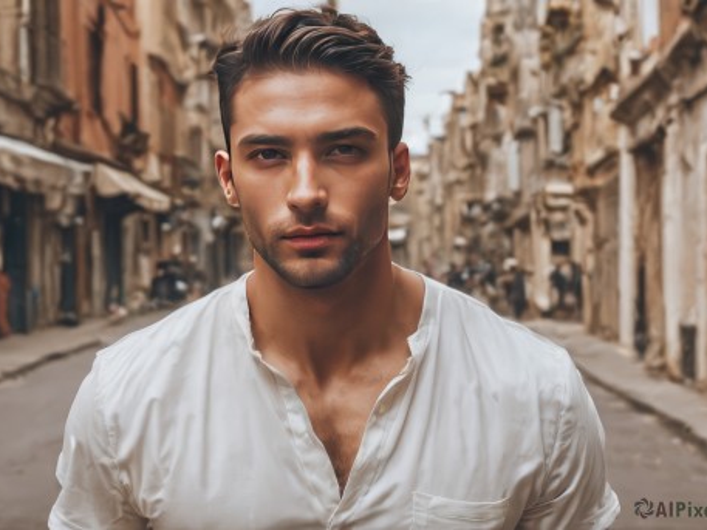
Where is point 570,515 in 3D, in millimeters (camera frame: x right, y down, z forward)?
(434, 503, 2402)

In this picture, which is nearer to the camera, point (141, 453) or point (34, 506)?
point (141, 453)

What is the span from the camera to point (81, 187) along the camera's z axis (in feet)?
68.0

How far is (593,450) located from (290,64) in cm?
99

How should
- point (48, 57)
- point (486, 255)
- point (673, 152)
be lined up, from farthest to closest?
point (486, 255), point (48, 57), point (673, 152)

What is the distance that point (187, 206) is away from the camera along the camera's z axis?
4456 centimetres

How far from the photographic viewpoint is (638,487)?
27.2 ft

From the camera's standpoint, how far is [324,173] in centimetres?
233

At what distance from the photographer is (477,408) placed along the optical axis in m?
2.35

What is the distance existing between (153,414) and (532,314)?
32.6 m

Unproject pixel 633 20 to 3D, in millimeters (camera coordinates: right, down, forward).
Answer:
(4544, -3970, 19472)

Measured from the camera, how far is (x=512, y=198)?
147 feet

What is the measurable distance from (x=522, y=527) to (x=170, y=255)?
119 ft

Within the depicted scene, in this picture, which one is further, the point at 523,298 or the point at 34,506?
the point at 523,298

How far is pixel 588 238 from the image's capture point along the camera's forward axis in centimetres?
2770

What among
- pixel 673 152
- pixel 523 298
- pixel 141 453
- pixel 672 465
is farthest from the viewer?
pixel 523 298

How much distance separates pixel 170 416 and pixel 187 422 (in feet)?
0.12

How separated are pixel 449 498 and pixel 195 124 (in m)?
44.0

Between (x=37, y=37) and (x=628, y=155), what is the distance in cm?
1106

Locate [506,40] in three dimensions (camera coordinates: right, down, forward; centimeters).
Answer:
(625, -917, 4882)

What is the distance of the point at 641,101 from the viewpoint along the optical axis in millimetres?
18073

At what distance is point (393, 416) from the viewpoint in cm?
235

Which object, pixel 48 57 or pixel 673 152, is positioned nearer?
pixel 673 152
